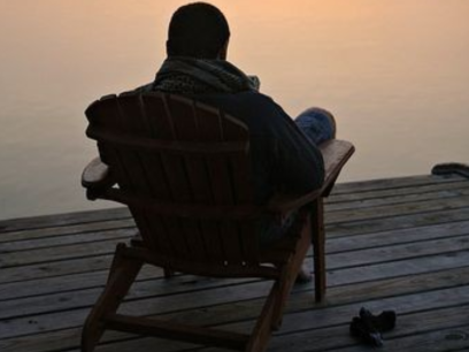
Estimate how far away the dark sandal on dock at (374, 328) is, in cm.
310.7
